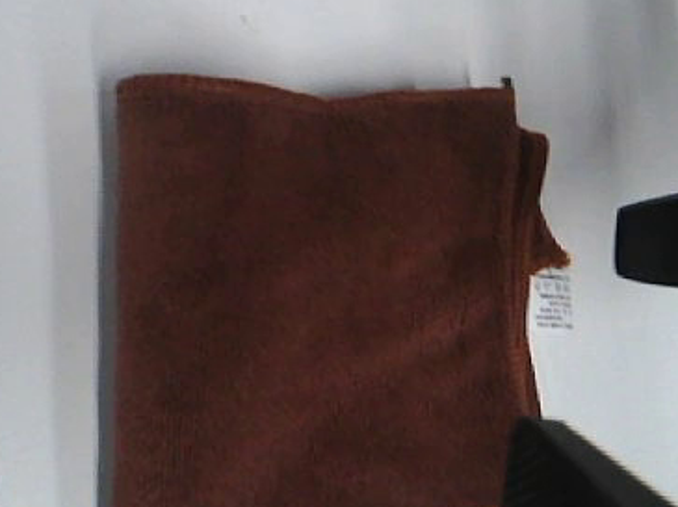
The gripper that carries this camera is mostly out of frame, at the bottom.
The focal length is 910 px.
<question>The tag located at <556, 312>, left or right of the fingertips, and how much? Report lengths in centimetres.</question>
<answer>About 11.8 centimetres to the right.</answer>
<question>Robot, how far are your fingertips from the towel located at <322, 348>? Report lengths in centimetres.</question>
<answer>The fingertips are 16.1 centimetres from the towel located at <322, 348>.</answer>
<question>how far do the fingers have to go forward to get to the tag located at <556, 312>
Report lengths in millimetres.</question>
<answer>Close to 212 millimetres.</answer>
